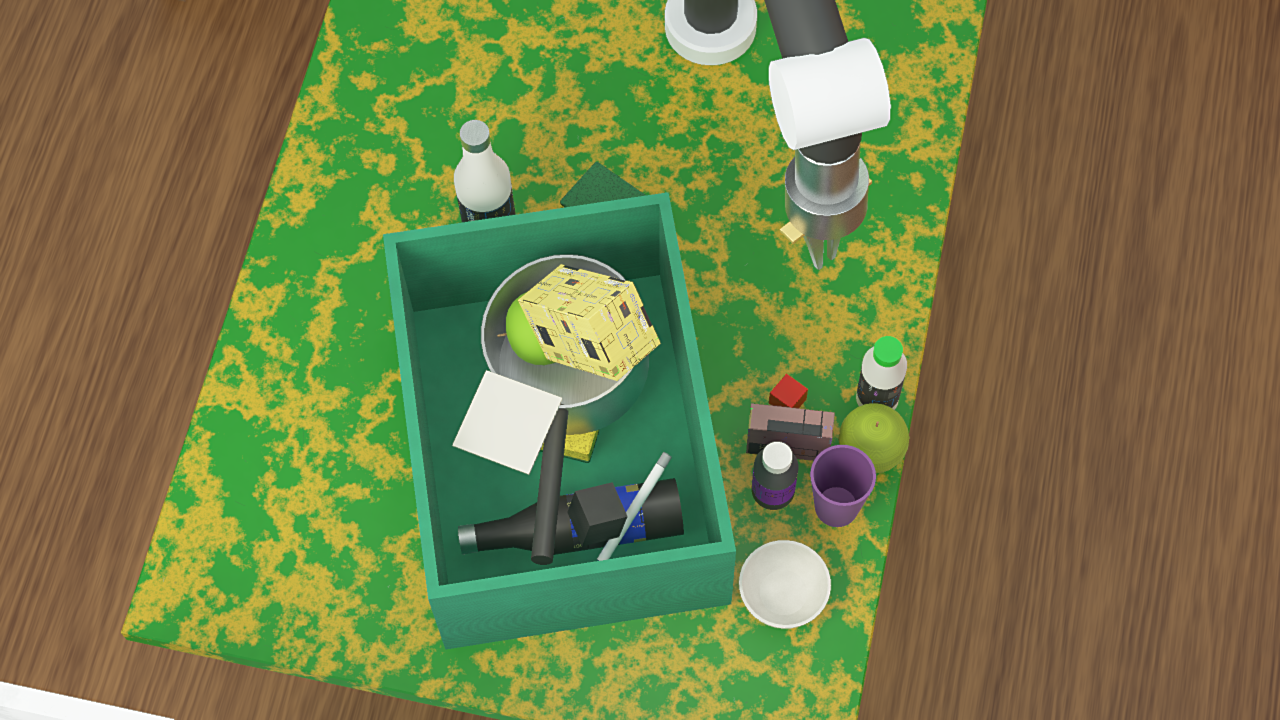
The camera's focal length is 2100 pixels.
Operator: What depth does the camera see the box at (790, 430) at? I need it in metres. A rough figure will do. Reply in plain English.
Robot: Maybe 2.2m.
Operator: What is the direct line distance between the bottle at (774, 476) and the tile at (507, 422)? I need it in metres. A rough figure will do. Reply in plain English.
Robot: Roughly 0.3m in a straight line.
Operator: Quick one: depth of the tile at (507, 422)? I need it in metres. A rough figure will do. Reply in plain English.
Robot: It's roughly 2.1m from the lens.
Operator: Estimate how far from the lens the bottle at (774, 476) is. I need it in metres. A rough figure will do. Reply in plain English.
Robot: I'd say 2.2m.
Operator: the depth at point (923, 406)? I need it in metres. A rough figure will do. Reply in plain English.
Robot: Around 3.2m.
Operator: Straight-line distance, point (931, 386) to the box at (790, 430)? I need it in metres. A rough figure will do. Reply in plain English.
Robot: roughly 1.1m
